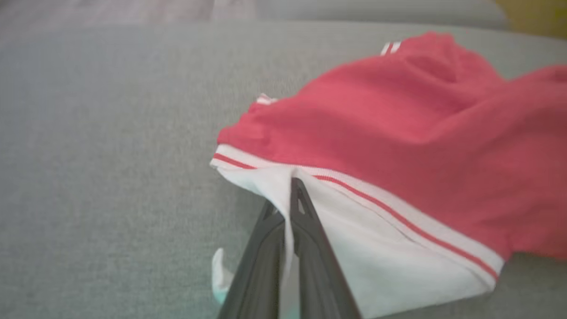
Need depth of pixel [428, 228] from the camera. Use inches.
4.7 in
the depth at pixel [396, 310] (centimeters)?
10.9 cm
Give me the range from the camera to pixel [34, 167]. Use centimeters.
14.9 cm
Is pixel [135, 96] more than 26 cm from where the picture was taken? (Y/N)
N
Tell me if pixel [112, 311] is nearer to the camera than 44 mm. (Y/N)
N
